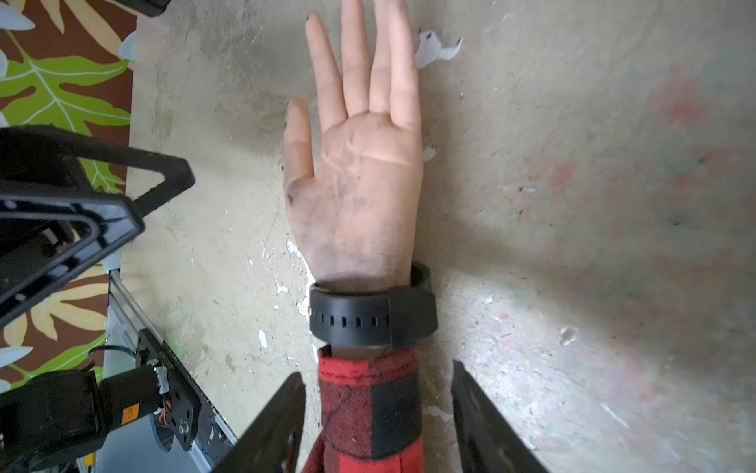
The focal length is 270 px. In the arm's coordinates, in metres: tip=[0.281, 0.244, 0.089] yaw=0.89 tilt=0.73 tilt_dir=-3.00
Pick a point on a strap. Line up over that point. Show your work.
Strap: at (369, 320)
Going straight down, the gripper lands at: (450, 325)
Offset right in the picture ≈ -0.016 m
Offset up in the picture ≈ 0.015 m
Picture right, in the arm's axes = (cos(yaw), sin(yaw)) = (cos(0.89), sin(0.89)) = (0.629, 0.777)
Picture up, in the arm's axes = (-sin(yaw), cos(yaw)) = (-0.777, 0.629)
Move = offset right * picture right + offset up * picture up = -0.016 * (0.629, 0.777) + 0.015 * (-0.777, 0.629) = (-0.022, -0.003) m
Target = tip + move = (0.281, 0.244) + (-0.022, -0.003) = (0.259, 0.241) m
Distance to move = sqrt((-0.022)^2 + (-0.003)^2) = 0.022 m
Lined up to begin with (within 0.02 m)? 0.022 >= 0.02, so no
